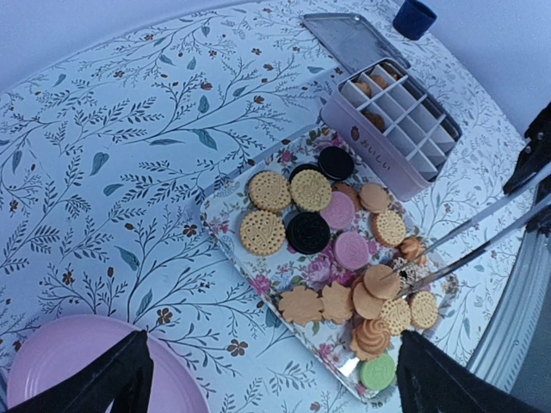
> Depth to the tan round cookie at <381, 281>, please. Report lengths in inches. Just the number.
11.7
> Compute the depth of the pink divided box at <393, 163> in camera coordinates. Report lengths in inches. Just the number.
13.5
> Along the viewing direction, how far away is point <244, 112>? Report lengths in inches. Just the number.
14.5
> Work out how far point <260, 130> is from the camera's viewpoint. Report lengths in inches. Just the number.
14.3
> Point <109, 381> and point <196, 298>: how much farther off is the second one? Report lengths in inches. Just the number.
8.0
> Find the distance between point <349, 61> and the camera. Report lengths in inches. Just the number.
18.6
